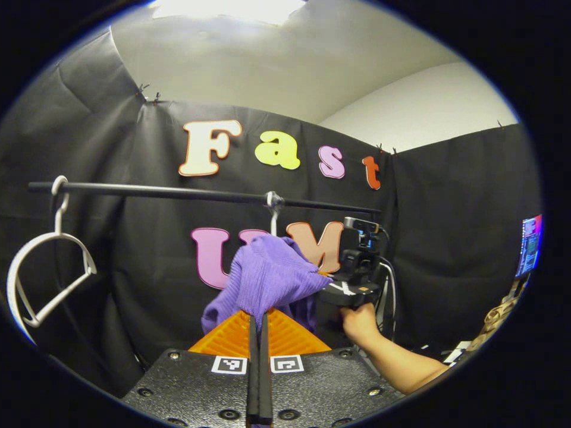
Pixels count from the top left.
Of the surface at (x=165, y=85) and the rail at (x=163, y=191), the lower depth value goes to the rail at (x=163, y=191).
In camera coordinates, the surface at (x=387, y=178) has a depth of 1.10 m.
The surface at (x=239, y=91) lies at roughly 1.72 m from the camera.
